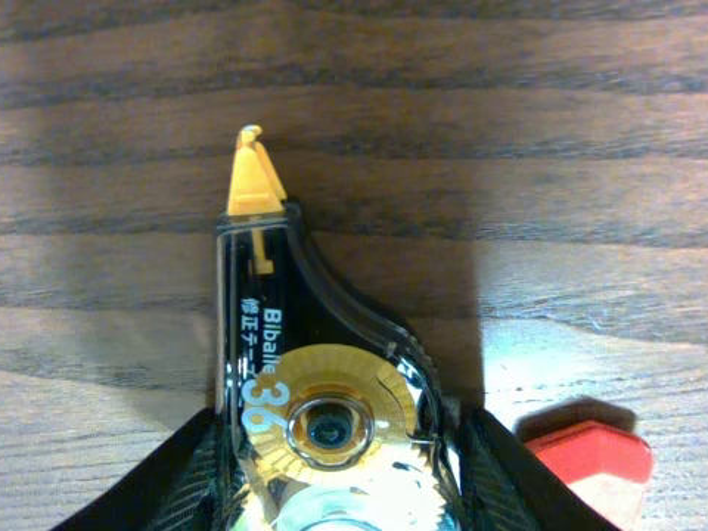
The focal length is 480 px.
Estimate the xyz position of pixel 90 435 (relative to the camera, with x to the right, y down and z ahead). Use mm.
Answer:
(-55, 35, 97)

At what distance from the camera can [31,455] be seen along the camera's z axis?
98 mm

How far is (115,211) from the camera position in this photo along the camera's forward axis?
3.06 inches

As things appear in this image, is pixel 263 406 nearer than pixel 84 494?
Yes

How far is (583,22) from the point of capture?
0.226 ft

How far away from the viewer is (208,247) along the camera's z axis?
81 mm

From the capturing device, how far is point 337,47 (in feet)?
0.226

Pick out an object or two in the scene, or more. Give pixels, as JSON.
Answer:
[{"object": "clear correction tape dispenser", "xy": [322, 397]}]

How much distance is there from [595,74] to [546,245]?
0.027m

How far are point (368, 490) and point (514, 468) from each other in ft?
0.083

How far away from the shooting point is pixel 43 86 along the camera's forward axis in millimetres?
70

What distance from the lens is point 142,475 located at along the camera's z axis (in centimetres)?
6.5

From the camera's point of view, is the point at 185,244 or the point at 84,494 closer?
the point at 185,244

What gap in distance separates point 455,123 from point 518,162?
0.012 metres

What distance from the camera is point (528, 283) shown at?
3.35 inches

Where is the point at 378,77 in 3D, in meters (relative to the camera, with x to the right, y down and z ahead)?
(0.004, -0.028, 0.071)

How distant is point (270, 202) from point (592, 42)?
53 mm
